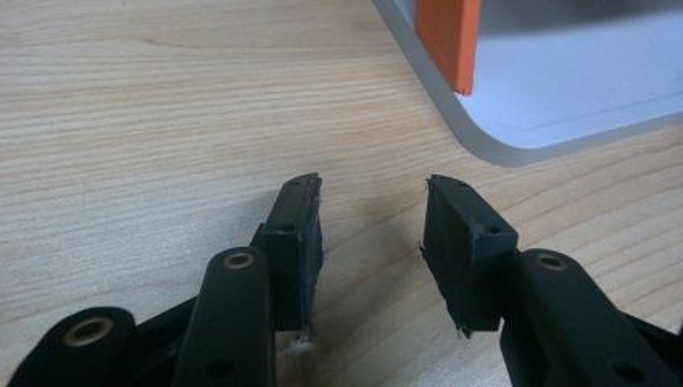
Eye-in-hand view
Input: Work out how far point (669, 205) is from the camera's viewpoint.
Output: Close to 5.6 inches.
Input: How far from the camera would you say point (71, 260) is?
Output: Depth: 3.8 inches.
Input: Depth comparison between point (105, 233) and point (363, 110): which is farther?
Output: The farther one is point (363, 110).
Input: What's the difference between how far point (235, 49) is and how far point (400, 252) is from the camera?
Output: It's 1.2 inches farther away.
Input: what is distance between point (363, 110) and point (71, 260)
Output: 4.2 inches
